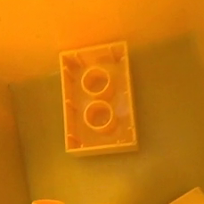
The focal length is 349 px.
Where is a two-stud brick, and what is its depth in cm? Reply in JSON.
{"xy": [99, 97], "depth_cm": 15.7}
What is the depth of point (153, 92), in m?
0.168
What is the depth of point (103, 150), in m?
0.161
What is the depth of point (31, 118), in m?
0.185
